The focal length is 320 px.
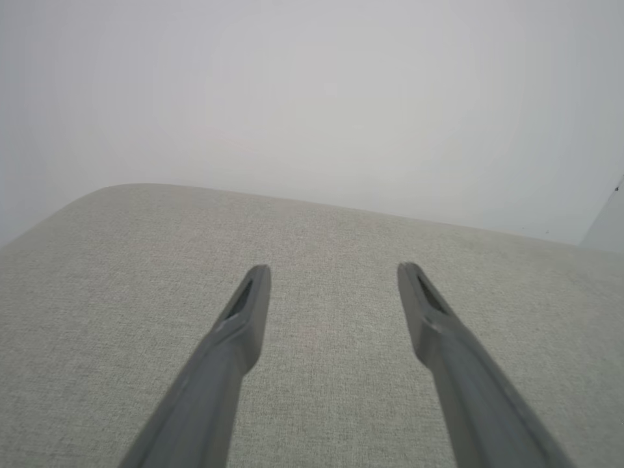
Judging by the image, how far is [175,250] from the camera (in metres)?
0.361

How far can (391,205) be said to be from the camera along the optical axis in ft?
2.308

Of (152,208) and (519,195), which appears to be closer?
(152,208)

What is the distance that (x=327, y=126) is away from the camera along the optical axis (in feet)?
2.029

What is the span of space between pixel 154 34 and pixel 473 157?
0.639m

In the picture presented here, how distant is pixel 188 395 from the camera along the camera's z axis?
67mm

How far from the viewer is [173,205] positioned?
1.502 feet

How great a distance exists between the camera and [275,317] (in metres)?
0.288

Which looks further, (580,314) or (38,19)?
(38,19)

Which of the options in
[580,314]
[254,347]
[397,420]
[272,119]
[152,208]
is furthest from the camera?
[272,119]

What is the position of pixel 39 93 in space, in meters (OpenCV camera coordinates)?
(-0.495, -0.254, 0.589)

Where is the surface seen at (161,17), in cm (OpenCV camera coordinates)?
(-24.5, -35.2, 51.9)

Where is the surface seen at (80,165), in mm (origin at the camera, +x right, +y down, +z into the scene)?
(-461, -137, 660)

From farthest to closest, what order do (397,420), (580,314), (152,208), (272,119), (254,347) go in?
(272,119) > (152,208) > (580,314) > (397,420) > (254,347)

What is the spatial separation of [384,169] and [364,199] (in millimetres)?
76

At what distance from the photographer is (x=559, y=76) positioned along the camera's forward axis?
0.566 metres

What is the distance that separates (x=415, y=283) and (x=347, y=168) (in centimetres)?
59.1

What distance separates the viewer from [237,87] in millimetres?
584

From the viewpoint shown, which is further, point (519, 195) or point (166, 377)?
point (519, 195)

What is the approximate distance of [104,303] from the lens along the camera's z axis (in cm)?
28.7

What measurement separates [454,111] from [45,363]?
67.9 centimetres

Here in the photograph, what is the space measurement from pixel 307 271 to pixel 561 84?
63.7 centimetres

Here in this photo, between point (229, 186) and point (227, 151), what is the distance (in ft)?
0.242
